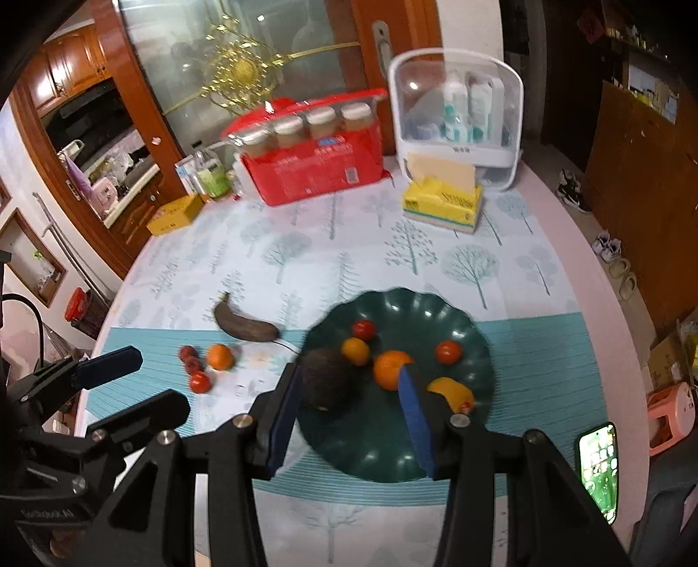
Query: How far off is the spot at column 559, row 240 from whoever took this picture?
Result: Approximately 37.3 cm.
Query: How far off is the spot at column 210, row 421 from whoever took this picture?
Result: Approximately 31.1 cm.
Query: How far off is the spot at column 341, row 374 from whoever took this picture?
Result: Approximately 27.2 cm.
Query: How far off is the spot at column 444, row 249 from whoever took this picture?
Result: Approximately 40.8 cm.
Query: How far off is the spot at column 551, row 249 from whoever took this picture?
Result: Approximately 36.6 cm.
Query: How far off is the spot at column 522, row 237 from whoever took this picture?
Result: Approximately 39.3 cm.
